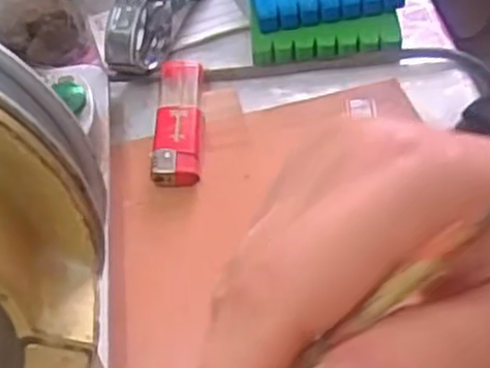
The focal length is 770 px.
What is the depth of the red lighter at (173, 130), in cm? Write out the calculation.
Edge pixels: (182, 58), (175, 187)
Real size ≈ 6.6 cm
Size in pixels = sqrt((182 - 175)^2 + (187 - 58)^2) = 129 px
Depth = focal length * real size / size in pixels = 770 * 6.6 / 129 = 39.4 cm
